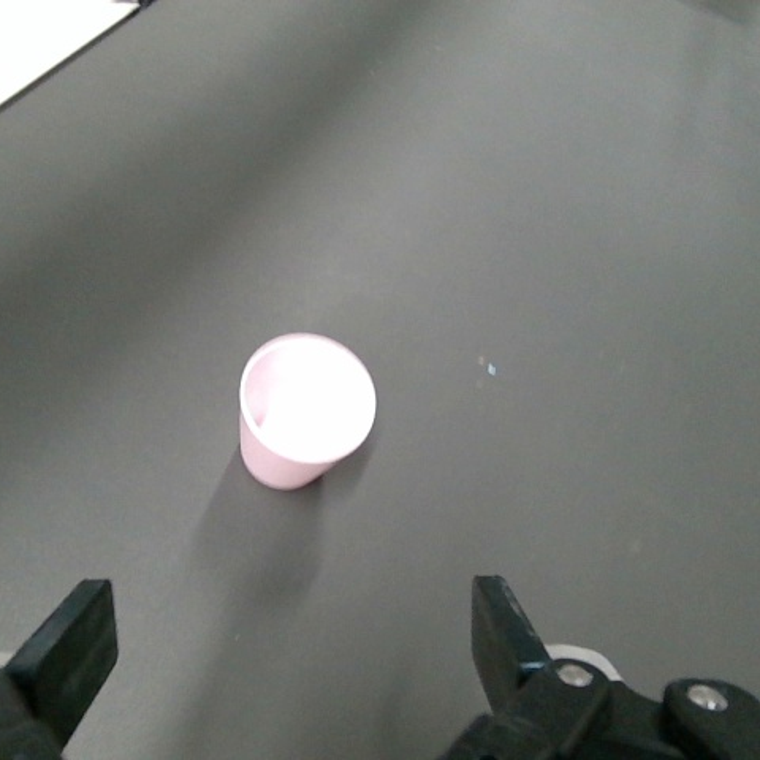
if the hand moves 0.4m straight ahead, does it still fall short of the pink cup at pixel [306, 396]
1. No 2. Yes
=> 1
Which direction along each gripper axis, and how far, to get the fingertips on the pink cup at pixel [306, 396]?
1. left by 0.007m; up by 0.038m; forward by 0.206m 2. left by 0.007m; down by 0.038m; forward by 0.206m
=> 1
